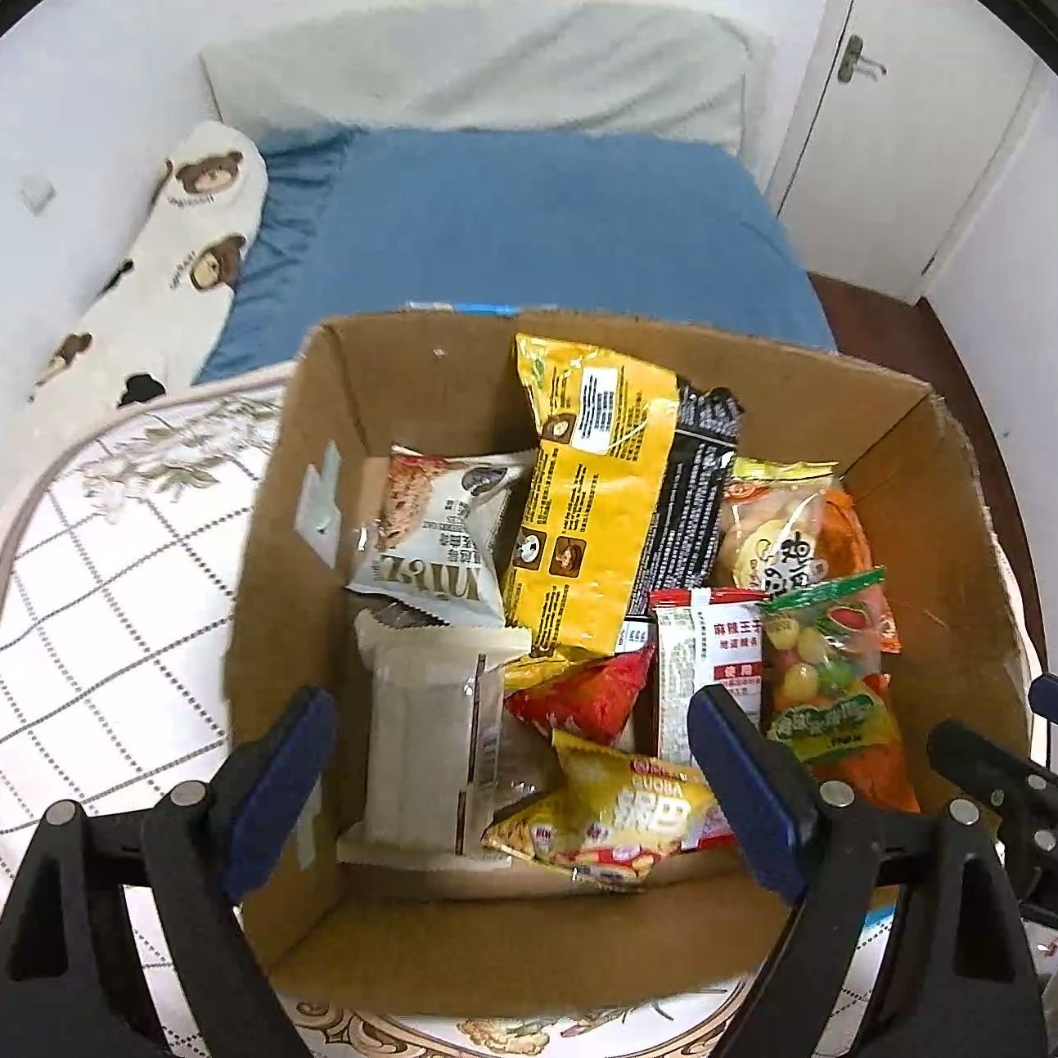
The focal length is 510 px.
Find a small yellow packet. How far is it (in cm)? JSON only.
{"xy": [602, 406], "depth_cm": 19.2}
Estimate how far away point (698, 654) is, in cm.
20.5
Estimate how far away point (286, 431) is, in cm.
16.3
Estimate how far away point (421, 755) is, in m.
0.187
